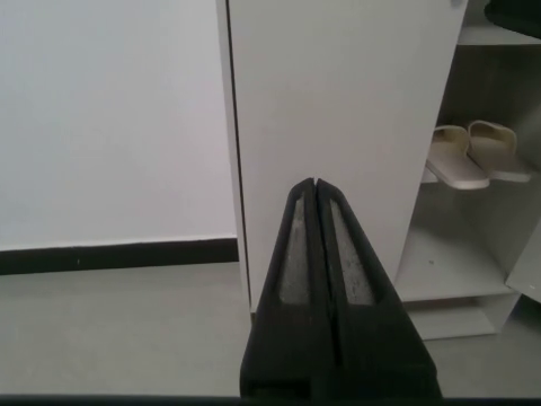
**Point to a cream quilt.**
Not found.

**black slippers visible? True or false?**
False.

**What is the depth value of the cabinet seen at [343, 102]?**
Approx. 14.5 inches.

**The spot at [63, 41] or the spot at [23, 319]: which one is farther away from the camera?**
The spot at [23, 319].

